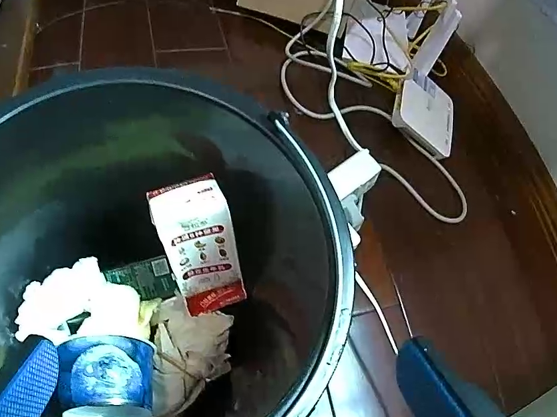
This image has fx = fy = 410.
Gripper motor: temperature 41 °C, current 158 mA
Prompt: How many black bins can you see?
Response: There is one black bin.

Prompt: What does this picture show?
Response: It shows a view down into a black bin holding some rubbish, with a tangle of cables and a white box-like device on the brown floor beside it.

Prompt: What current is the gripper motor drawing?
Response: 158 mA

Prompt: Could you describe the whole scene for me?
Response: A round black bin stands on a dark reddish-brown floor, with a red and white carton, crumpled tissues and a blue cup-like container inside. To the right, white and yellow cables trail across the floor near a white power strip and a white electronic device. Parts of the gripper show at the bottom of the view.

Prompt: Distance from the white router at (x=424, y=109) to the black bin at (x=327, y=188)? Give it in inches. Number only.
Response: 18.2

